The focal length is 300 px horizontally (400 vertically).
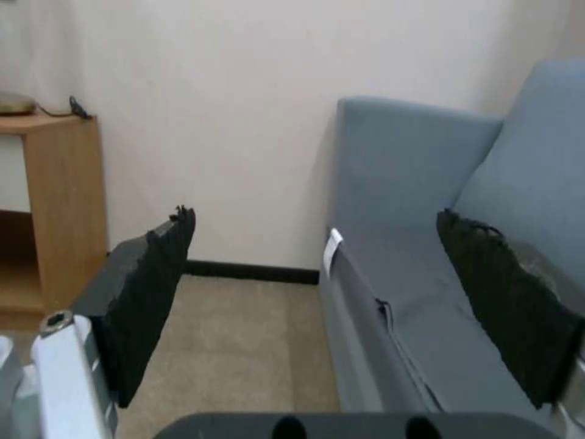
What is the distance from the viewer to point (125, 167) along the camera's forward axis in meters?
1.069

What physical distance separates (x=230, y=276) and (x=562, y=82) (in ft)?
3.636

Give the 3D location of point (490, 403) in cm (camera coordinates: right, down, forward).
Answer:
(24.1, 16.8, 36.1)

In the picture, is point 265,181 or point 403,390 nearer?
point 403,390

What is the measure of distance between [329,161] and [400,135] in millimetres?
266

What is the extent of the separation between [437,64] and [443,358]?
0.901 m

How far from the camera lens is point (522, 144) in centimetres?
77.0

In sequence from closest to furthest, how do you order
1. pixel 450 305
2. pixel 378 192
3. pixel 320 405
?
pixel 450 305, pixel 320 405, pixel 378 192

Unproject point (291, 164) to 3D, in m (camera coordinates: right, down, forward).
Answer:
(-0.005, -0.154, 1.109)

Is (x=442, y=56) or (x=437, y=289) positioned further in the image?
(x=442, y=56)

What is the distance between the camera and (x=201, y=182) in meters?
1.099

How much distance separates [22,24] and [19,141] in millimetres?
461

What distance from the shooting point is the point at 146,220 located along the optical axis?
3.654 ft

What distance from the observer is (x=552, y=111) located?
2.403ft

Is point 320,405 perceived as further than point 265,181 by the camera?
No

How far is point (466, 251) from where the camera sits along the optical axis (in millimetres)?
109

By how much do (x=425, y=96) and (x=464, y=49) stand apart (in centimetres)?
17.2

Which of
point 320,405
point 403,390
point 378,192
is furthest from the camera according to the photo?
point 378,192

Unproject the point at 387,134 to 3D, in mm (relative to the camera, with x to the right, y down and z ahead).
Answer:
(305, -207, 957)

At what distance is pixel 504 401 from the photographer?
0.365 meters

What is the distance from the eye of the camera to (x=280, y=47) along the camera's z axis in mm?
1016

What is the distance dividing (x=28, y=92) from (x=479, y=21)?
155.1cm

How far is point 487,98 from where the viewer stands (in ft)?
3.575
